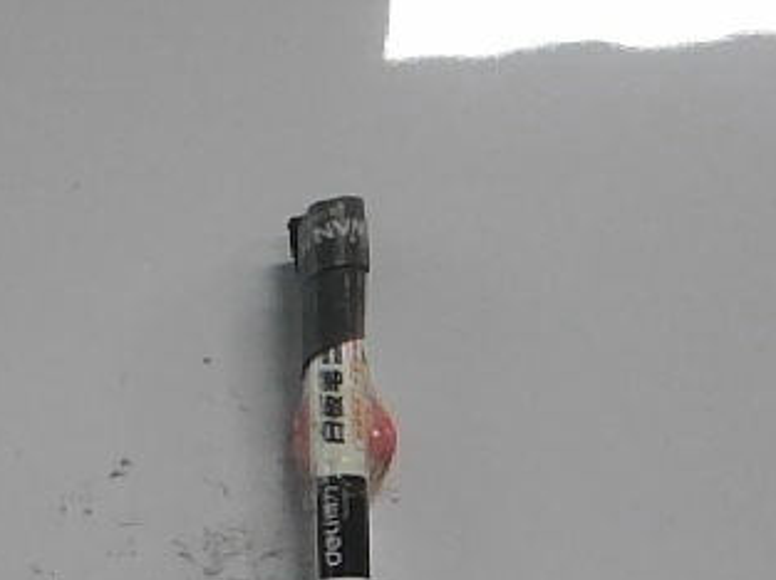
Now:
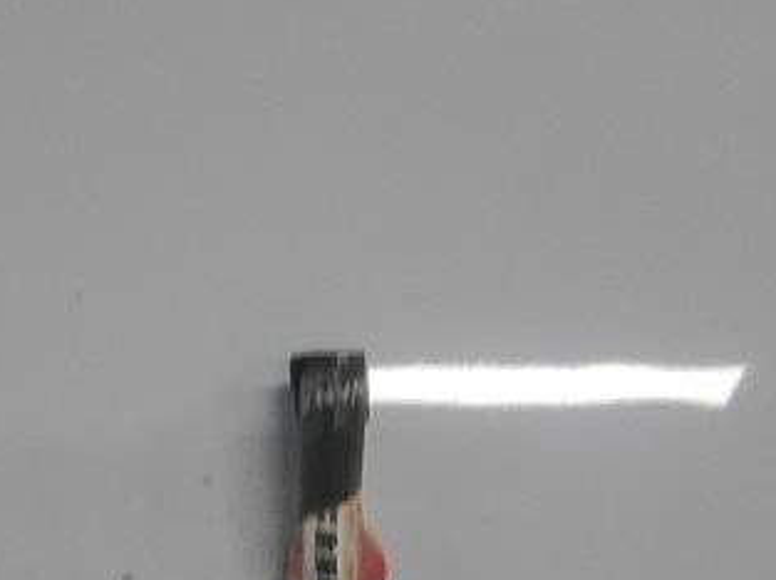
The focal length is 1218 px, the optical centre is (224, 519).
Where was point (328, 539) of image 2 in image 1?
[333, 379]
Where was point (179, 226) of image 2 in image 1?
[175, 120]
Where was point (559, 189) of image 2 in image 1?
[543, 76]
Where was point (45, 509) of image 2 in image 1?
[39, 394]
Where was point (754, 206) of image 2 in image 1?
[736, 85]
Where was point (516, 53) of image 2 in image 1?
out of view
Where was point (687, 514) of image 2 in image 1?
[709, 377]
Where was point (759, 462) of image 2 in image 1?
out of view
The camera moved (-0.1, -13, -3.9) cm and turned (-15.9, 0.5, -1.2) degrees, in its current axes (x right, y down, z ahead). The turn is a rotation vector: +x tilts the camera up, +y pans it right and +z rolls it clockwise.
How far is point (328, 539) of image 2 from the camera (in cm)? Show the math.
Same point in image 1: (333, 379)
Lens distortion: small
With the camera's turn undone = (333, 379) rotated by (15.9, -0.5, 1.2) degrees = (337, 18)
Disparity in y = 18 - 539 = -521 px
Pixels from centre = 18 - 519 = -501 px
Depth = (focal length * move down - pixels from centre * move ahead) / disparity = (1218 * (-13) - (-501) * (-3.9)) / (-521) = (-15834 - 1953.9) / (-521) = -17787.9 / (-521) = 34.1 cm
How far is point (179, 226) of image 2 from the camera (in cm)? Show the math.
Same point in image 1: (175, 120)
Lens distortion: small
With the camera's turn undone = (175, 120) rotated by (15.9, -0.5, 1.2) degrees = (170, -305)
Disparity in y = -305 - 226 = -531 px
Pixels from centre = -305 - 519 = -824 px
Depth = (focal length * move down - pixels from centre * move ahead) / disparity = (1218 * (-13) - (-824) * (-3.9)) / (-531) = (-15834 - 3213.6) / (-531) = -19047.6 / (-531) = 35.9 cm
